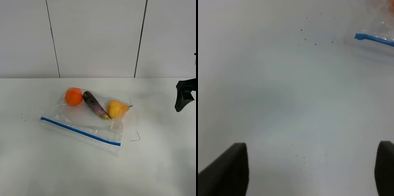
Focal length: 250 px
- Looking at this photo, is pixel (213, 139) or pixel (314, 78) farther from where the picture was taken?
= pixel (314, 78)
- What's the camera's distance to pixel (230, 161)? Answer in cm. Number only.
= 10.1
- Is pixel (373, 118) farther from the camera than pixel (198, 46), or is it the other way around?
= pixel (198, 46)
